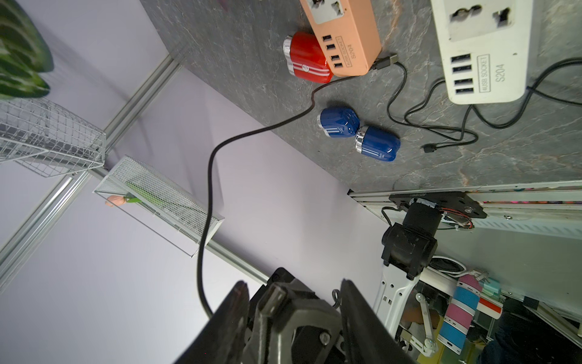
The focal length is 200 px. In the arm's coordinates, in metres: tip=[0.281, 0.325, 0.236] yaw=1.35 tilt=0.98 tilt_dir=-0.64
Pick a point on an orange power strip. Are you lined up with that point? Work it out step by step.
Orange power strip: at (349, 31)
Where the gripper would land if lowered straight down: above the picture
Error right in the picture ≈ -0.059 m
Error up in the picture ≈ -0.052 m
Picture right, in the arm's axes = (cos(yaw), sin(yaw)) = (cos(1.35), sin(1.35)) = (0.219, 0.976)
Picture up, in the arm's axes = (-sin(yaw), cos(yaw)) = (-0.976, 0.219)
Move = error right × picture right + error up × picture up = -0.059 × (0.219, 0.976) + (-0.052) × (-0.976, 0.219) = (0.038, -0.069) m
Goal = tip + move = (0.281, 0.325) + (0.038, -0.069) = (0.319, 0.256) m
Distance to move = √(0.038² + (-0.069)²) = 0.079 m
Lined up (within 0.02 m)? 0.079 ≥ 0.02, so no
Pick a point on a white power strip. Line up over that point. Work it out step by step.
White power strip: at (485, 44)
Where the gripper would land if lowered straight down: above the picture
Error right in the picture ≈ 0.039 m
Error up in the picture ≈ -0.014 m
Picture right, in the arm's axes = (cos(yaw), sin(yaw)) = (cos(1.35), sin(1.35)) = (0.219, 0.976)
Picture up, in the arm's axes = (-sin(yaw), cos(yaw)) = (-0.976, 0.219)
Move = error right × picture right + error up × picture up = 0.039 × (0.219, 0.976) + (-0.014) × (-0.976, 0.219) = (0.022, 0.035) m
Goal = tip + move = (0.281, 0.325) + (0.022, 0.035) = (0.303, 0.360) m
Distance to move = √(0.022² + 0.035²) = 0.041 m
Lined up to begin with (within 0.02 m)? 0.041 ≥ 0.02, so no
